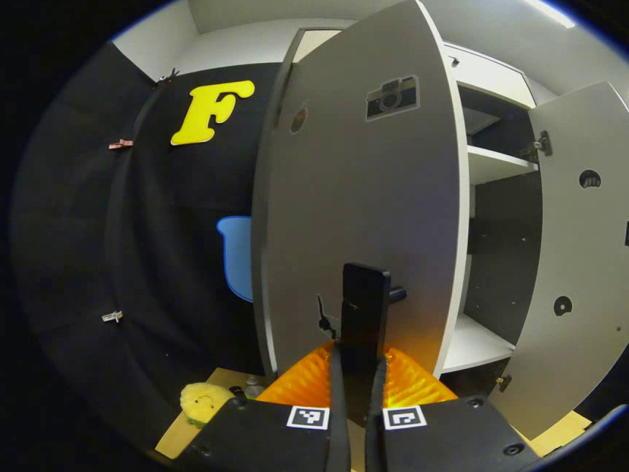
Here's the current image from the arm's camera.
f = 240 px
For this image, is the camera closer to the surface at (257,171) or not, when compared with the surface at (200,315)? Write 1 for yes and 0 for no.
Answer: 1
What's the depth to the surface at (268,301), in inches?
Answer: 12.5 inches
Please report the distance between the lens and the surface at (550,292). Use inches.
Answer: 9.6 inches
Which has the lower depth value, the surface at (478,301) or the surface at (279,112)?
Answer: the surface at (279,112)
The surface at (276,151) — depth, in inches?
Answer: 11.5 inches
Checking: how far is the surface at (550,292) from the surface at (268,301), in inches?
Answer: 18.7 inches
